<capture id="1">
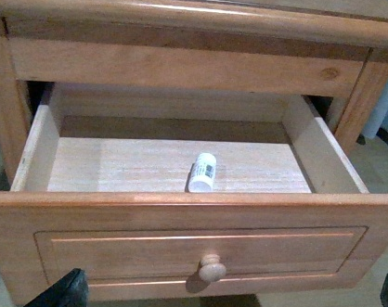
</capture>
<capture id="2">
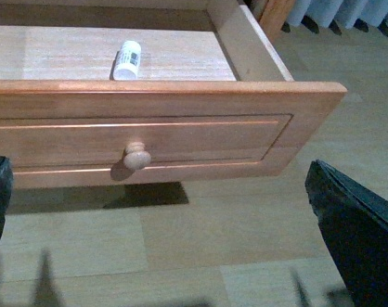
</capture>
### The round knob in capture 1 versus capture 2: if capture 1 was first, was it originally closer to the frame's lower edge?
Yes.

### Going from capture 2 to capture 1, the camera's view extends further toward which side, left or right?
Left.

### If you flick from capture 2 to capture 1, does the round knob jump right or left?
Right.

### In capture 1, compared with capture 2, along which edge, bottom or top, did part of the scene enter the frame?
Top.

